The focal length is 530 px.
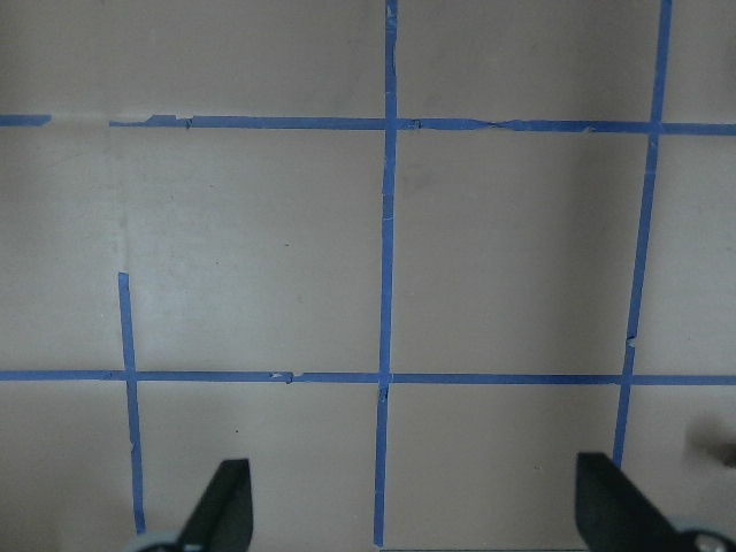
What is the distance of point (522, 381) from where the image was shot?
528mm

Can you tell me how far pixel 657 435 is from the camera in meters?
0.540

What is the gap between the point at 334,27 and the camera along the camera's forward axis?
1.519 feet

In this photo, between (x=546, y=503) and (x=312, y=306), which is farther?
(x=546, y=503)

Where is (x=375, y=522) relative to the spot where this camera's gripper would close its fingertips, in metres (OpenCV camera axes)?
(-0.007, 0.199, 0.396)

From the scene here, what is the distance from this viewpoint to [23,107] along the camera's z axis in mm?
472

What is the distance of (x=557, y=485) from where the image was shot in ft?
1.805

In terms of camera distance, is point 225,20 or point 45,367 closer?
point 225,20

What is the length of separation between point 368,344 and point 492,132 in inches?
8.98

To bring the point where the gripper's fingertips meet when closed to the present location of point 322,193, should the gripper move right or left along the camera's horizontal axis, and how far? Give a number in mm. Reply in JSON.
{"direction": "left", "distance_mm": 56}

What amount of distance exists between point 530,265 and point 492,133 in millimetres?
127

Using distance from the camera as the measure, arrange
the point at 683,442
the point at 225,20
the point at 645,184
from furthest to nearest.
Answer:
1. the point at 683,442
2. the point at 645,184
3. the point at 225,20

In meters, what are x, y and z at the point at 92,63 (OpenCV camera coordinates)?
(-0.243, -0.186, 0.466)

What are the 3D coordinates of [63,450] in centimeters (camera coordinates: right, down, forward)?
(-30.8, 17.5, 53.6)

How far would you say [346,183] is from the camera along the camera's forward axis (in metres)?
0.489

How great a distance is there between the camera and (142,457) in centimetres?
53.9

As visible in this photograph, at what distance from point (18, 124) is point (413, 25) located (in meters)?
0.361

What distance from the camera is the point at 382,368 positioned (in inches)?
20.61

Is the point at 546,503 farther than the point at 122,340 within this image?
Yes

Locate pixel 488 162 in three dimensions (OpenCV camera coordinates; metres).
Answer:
(0.107, -0.103, 0.487)

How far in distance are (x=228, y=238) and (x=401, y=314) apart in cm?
17.8

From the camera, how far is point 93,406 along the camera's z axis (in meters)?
0.527

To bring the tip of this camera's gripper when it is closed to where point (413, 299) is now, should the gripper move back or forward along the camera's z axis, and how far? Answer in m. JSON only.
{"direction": "forward", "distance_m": 0.350}

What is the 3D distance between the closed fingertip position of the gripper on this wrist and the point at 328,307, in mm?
356

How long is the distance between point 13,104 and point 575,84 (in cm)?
49.9

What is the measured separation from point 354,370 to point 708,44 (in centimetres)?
43.6

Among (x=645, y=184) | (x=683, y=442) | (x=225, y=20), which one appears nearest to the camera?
(x=225, y=20)
